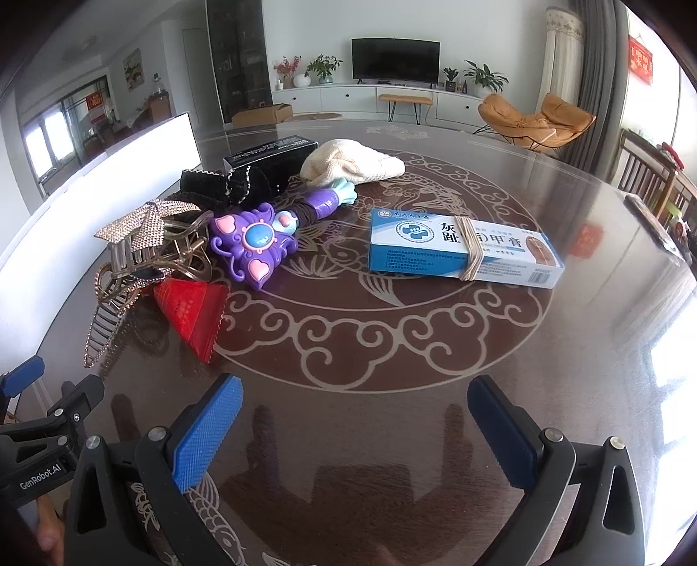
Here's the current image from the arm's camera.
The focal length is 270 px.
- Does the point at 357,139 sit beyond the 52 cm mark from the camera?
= no
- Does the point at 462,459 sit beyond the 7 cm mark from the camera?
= yes
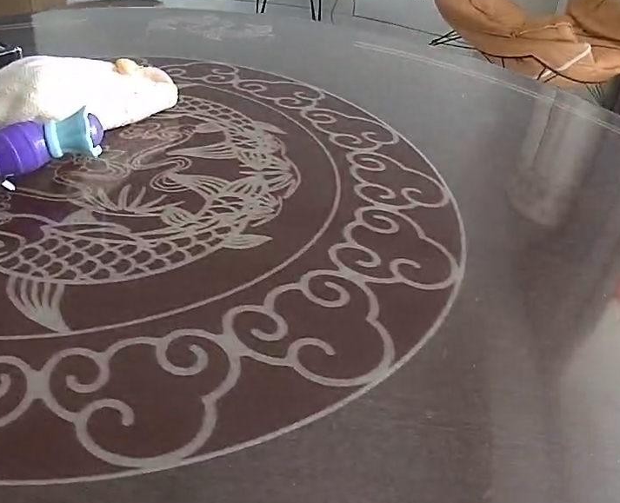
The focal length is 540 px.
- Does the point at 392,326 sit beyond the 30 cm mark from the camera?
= no
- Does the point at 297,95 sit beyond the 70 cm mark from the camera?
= no
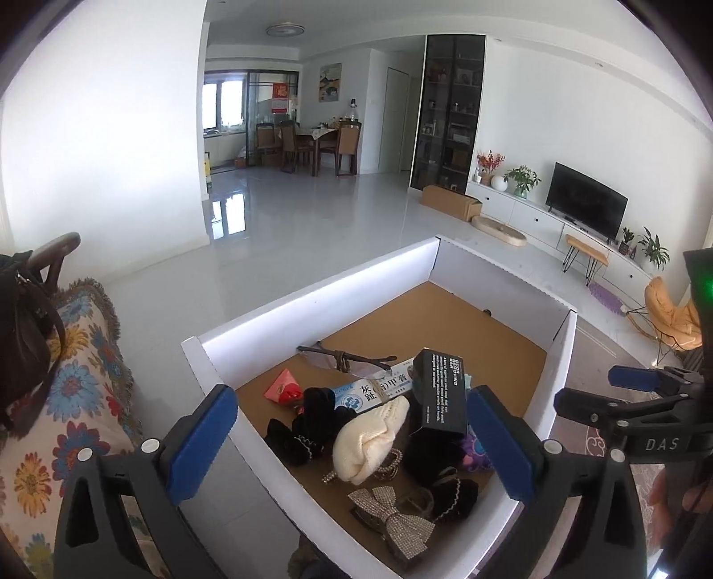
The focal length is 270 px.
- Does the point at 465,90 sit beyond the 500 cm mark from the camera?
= no
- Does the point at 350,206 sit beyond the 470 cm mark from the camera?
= no
